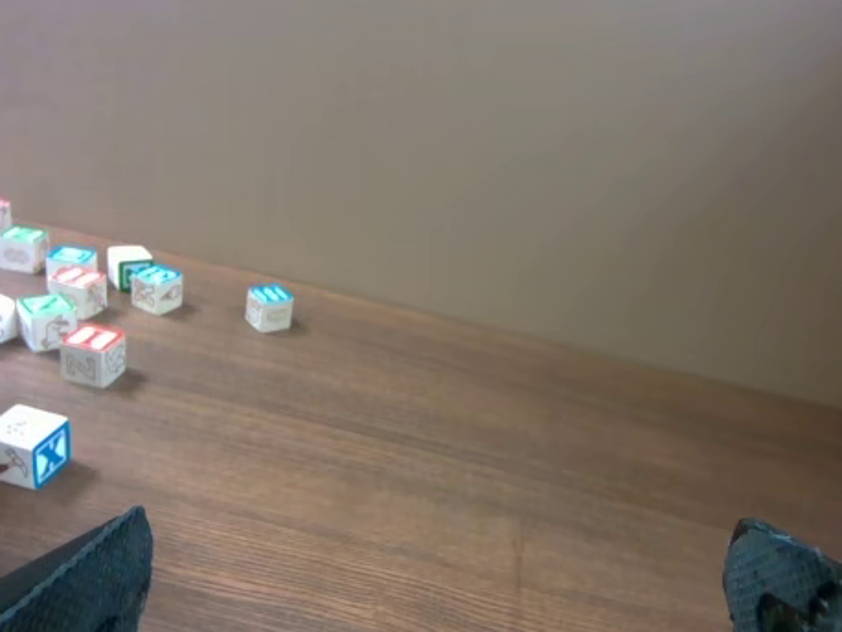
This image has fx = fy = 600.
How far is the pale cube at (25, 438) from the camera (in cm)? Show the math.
Real size ≈ 4.0 cm
Opposite edges: (13, 484), (34, 408)
Size in the image = √((34 - 13)² + (484 - 408)²) = 79 px
Distance from the camera = focal length × real size / size in the image = 600 × 4.0 / 79 = 30.4 cm
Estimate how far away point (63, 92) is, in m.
0.572
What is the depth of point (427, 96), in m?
0.556
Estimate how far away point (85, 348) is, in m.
0.388
